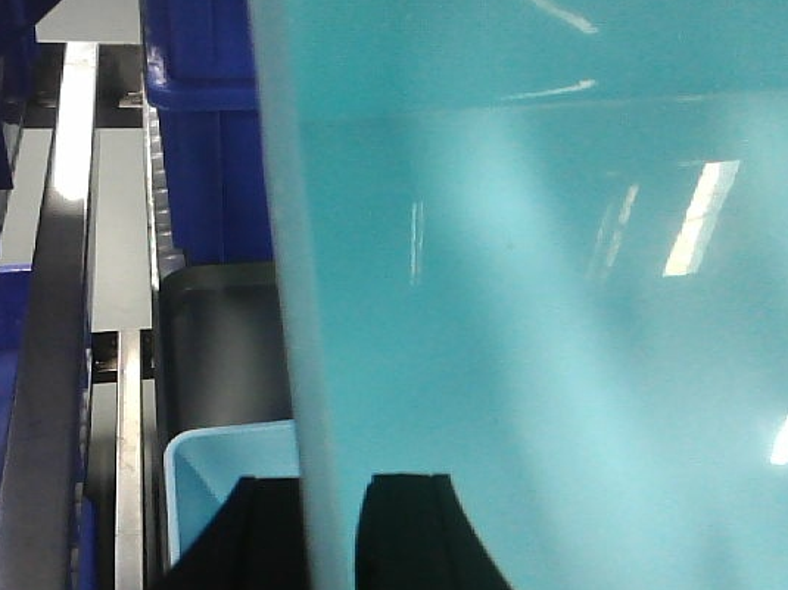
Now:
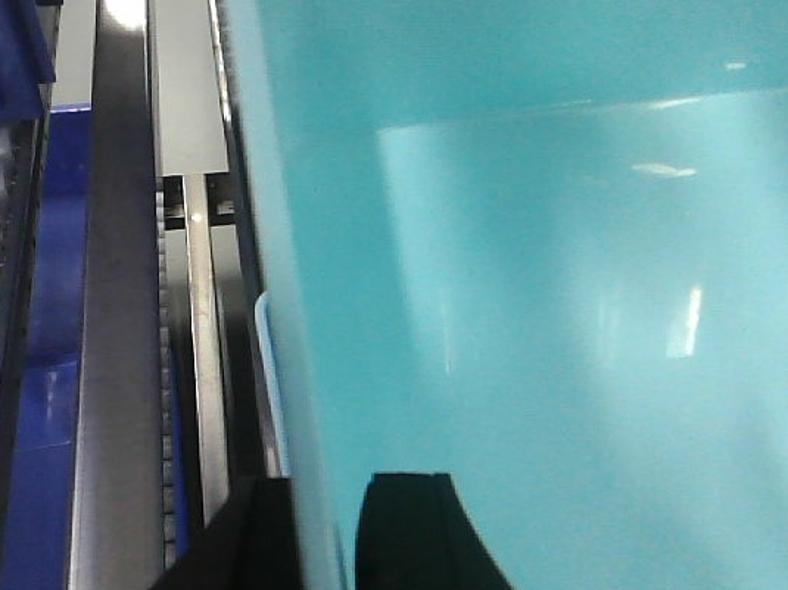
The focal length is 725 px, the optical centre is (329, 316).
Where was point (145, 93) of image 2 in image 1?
[81, 261]
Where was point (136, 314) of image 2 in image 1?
[52, 470]
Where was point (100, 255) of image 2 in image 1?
[24, 415]
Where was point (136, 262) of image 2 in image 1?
[57, 422]
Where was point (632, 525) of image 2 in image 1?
out of view
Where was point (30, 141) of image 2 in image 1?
out of view
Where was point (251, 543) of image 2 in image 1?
on the gripper
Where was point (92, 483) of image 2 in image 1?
out of view
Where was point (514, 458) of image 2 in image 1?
out of view
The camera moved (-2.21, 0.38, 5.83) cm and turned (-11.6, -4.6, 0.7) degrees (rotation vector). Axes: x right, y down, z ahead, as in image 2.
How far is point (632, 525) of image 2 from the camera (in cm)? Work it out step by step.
Same point in image 1: out of view, so can't triangulate
Estimated depth: about 19.9 cm
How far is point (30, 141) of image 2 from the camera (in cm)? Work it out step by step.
Same point in image 1: out of view, so can't triangulate
Estimated depth: about 51.5 cm
